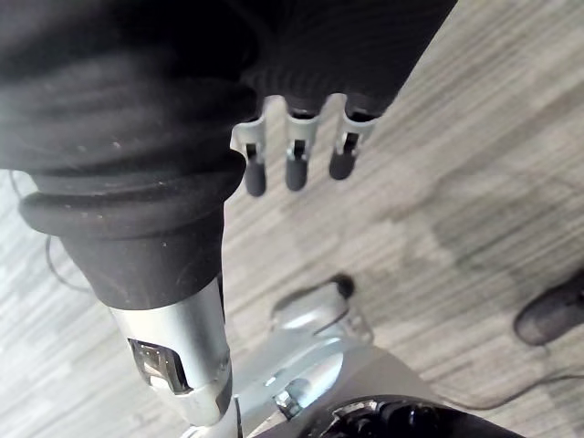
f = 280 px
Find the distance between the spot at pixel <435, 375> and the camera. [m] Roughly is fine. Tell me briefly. Relative to the camera, the spot at pixel <435, 375> sits at a depth of 0.53m.
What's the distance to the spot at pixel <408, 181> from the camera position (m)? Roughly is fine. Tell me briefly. The spot at pixel <408, 181> sits 0.56m from the camera.
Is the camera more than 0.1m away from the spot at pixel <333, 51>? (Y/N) N
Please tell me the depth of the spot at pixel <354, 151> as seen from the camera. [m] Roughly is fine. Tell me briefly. Seen from the camera, the spot at pixel <354, 151> lies at a depth of 0.19m.
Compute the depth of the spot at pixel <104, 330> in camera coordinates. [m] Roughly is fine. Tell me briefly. The spot at pixel <104, 330> appears at a camera distance of 0.76m.
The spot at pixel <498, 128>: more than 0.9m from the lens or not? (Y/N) N
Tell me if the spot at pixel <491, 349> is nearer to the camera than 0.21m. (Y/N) N
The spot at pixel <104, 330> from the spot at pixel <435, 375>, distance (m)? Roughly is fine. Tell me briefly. From the spot at pixel <104, 330> to the spot at pixel <435, 375> it is 0.82m.
